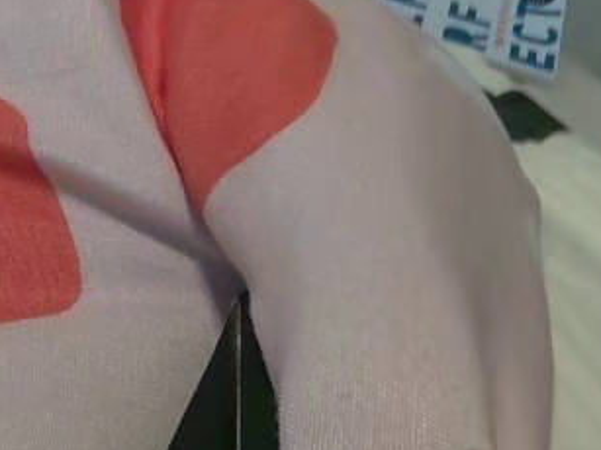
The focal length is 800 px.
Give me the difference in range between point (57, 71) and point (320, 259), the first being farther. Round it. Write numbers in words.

three centimetres

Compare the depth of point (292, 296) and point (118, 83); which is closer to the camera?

point (292, 296)

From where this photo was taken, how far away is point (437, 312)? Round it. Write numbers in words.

eight centimetres

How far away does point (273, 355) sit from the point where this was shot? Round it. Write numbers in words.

eight centimetres

